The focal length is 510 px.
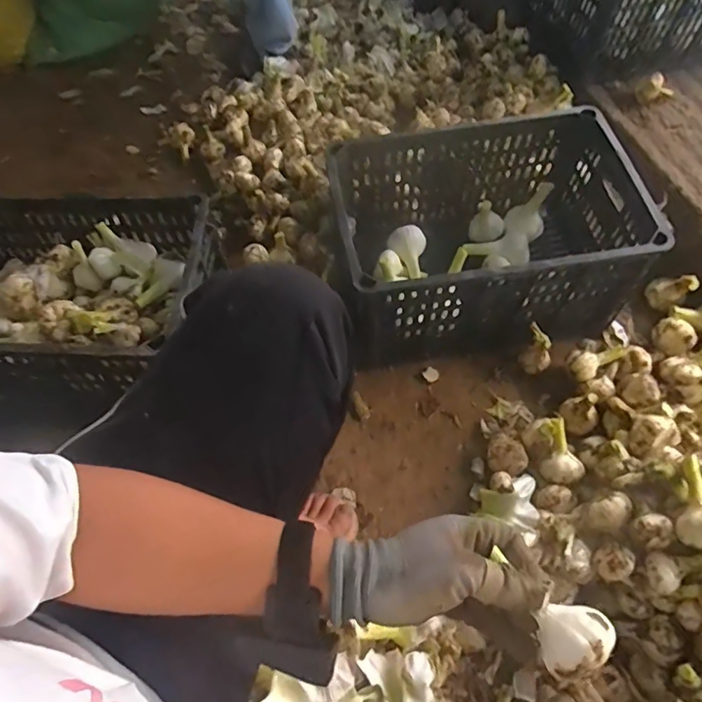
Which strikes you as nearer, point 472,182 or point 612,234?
point 612,234

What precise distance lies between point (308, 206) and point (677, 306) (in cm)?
70.1

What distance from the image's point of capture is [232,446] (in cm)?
42.6

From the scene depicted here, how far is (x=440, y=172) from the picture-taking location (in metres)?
0.93

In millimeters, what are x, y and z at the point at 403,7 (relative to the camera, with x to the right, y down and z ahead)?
(149, -977, 1507)

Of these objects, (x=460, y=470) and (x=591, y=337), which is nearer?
(x=460, y=470)

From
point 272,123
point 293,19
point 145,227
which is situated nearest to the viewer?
point 145,227

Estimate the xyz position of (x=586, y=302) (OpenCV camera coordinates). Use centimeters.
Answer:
(39.1, -7.8, 85.4)

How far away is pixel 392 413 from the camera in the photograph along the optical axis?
84.2 centimetres

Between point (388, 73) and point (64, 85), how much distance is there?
92.4cm

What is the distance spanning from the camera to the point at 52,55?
156.3cm

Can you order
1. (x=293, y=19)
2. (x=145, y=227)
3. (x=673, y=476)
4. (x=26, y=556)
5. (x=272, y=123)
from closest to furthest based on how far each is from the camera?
(x=26, y=556), (x=673, y=476), (x=145, y=227), (x=272, y=123), (x=293, y=19)

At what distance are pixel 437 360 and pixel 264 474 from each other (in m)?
0.53

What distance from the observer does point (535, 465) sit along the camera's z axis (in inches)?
30.51

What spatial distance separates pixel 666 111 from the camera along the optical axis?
107.8cm

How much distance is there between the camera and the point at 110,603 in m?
0.34

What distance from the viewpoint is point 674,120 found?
3.495ft

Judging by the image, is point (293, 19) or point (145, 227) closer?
point (145, 227)

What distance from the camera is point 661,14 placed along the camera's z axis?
3.485 feet

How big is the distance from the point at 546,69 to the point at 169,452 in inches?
45.96

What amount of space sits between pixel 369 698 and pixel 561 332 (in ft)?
2.09

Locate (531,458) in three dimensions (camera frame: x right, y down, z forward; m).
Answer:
(0.276, 0.166, 0.777)

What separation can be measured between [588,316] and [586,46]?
61.8cm
